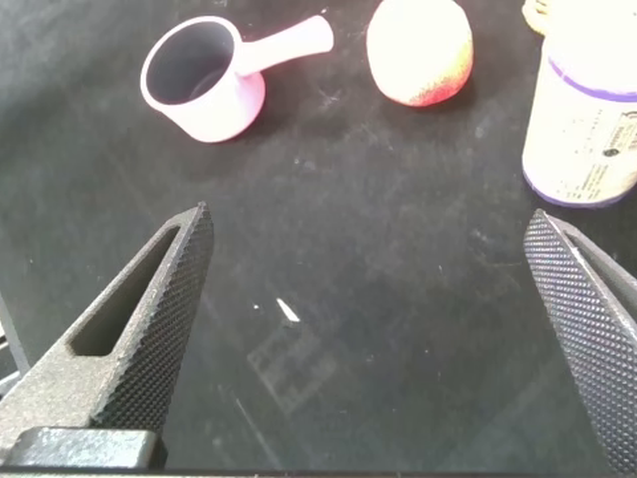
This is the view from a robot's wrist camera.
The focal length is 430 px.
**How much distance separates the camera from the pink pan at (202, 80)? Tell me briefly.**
About 0.404 m.

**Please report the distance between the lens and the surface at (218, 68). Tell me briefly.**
0.401 m or so.

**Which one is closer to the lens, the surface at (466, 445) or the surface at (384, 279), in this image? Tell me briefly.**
Going with the surface at (466, 445).

